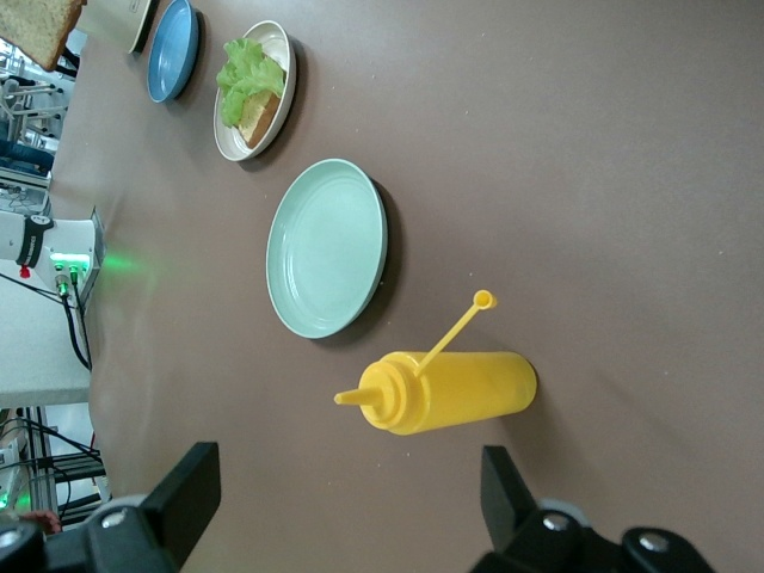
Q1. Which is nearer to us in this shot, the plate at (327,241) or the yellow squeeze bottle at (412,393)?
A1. The yellow squeeze bottle.

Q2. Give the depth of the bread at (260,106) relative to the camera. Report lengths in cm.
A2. The depth is 63.2 centimeters.

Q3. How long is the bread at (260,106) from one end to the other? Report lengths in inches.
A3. I'd put the bread at (260,106) at 2.9 inches.

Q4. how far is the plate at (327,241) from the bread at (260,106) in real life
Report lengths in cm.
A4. I'd say 24.4 centimeters.

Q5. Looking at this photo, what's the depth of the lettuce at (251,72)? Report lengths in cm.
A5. I'd say 62.7 centimeters.

